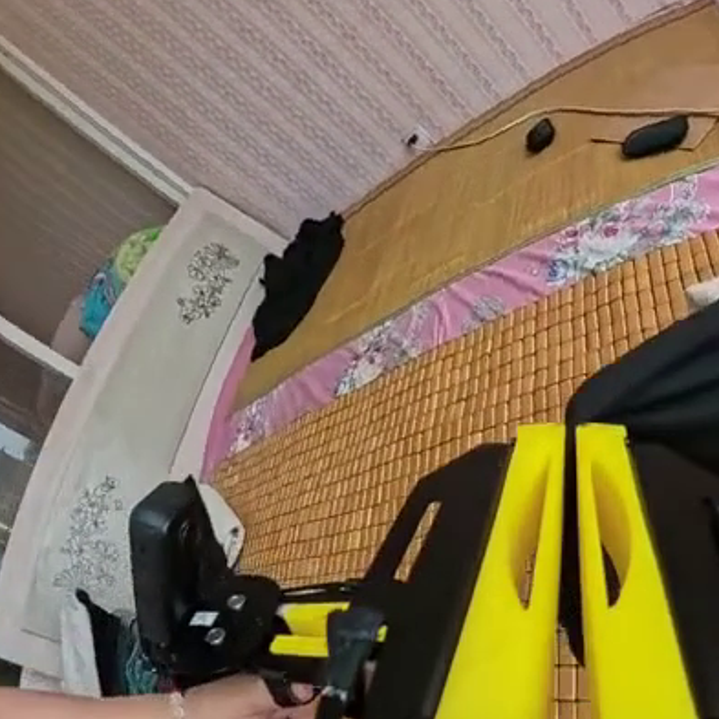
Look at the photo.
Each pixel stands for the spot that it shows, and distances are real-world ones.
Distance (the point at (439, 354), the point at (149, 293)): 129.7 cm
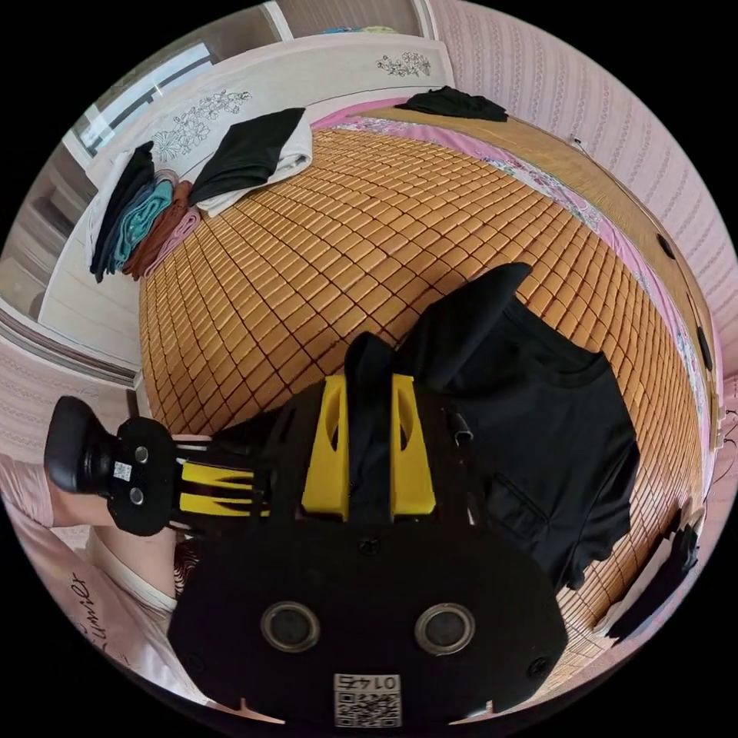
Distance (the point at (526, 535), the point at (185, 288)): 58.6 cm
